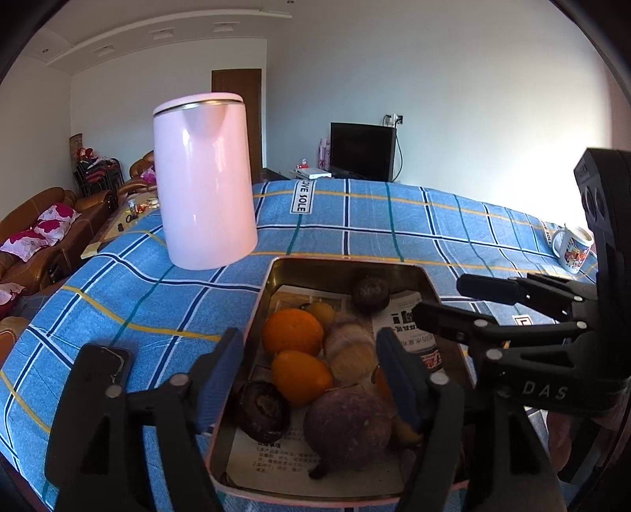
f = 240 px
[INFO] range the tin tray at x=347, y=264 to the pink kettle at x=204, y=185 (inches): 7.2
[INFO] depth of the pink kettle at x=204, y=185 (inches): 9.7
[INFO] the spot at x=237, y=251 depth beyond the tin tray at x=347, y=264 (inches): 3.1
